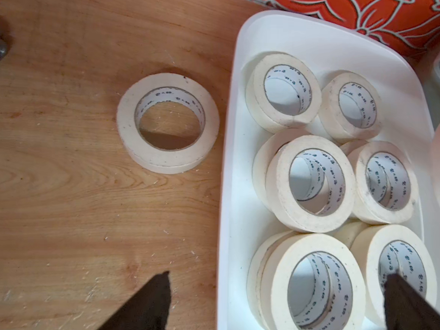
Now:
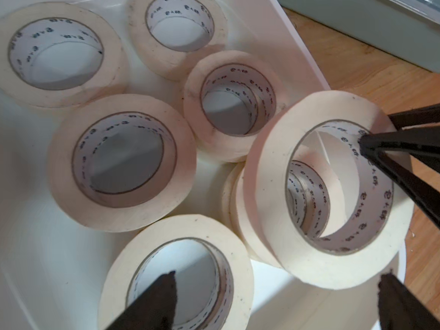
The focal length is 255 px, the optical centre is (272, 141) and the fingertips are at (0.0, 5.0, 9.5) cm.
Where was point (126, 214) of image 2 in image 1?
[308, 217]
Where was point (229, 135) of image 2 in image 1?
[376, 202]
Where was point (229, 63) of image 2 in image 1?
[389, 152]
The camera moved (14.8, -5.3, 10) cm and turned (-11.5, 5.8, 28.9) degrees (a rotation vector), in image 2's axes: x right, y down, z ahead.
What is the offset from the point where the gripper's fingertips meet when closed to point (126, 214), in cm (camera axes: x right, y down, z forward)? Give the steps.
Match in image 1: (308, 217)
Lens distortion: small
Without the rotation = (308, 217) rotated by (11.5, -5.8, -28.9) degrees = (301, 146)
Disparity in x = 301 − 126 = 175 px
Pixels from centre = 301 − 272 = 29 px
Depth = (focal length × move right − pixels from centre × move ahead) ÷ disparity = (255 × 14.8 − 29 × 10) ÷ 175 = (3774 − 290) ÷ 175 = 3484 ÷ 175 = 19.9 cm
Right of the camera ≈ -11.5 cm
Down from the camera ≈ 5.3 cm
Offset = (right, down, depth) − fingertips = (-11.5, 5.3, 19.9) − (0.0, 5.0, 9.5) = (-11.5, 0.3, 10.4) cm
Between the fingers? no
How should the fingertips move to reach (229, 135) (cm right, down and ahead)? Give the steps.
Match in image 1: (376, 202)
Lens distortion: small
Without the rotation = (376, 202) rotated by (11.5, -5.8, -28.9) degrees = (350, 102)
Disparity in x = 350 − 229 = 121 px
Pixels from centre = 350 − 272 = 78 px
Depth = (focal length × move right − pixels from centre × move ahead) ÷ disparity = (255 × 14.8 − 78 × 10) ÷ 121 = (3774 − 780) ÷ 121 = 2994 ÷ 121 = 24.7 cm
Right of the camera = (x − centre x) × depth ÷ focal length = (229 − 272) × 24.7 ÷ 255 = -4.2 cm
Down from the camera = (y − centre y) × depth ÷ focal length = (135 − 141) × 24.7 ÷ 255 = -0.6 cm
Offset = (right, down, depth) − fingertips = (-4.2, -0.6, 24.7) − (0.0, 5.0, 9.5) = (-4.2, -5.6, 15.2) cm
Between the fingers? no
